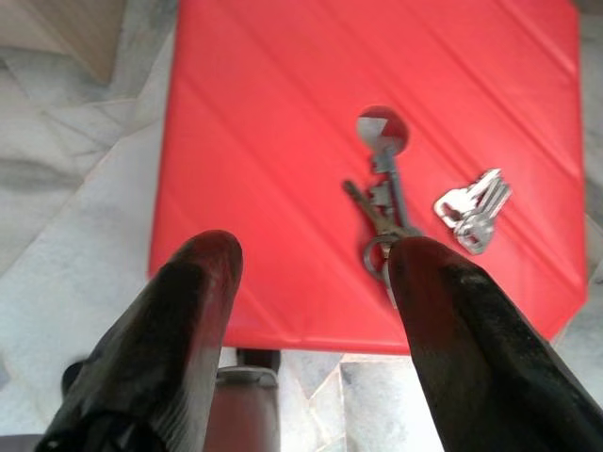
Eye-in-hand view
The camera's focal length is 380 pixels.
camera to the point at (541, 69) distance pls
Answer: 24.2 centimeters
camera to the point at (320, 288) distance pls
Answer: 21.9 centimeters
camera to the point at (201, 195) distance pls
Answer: 22.2 centimeters
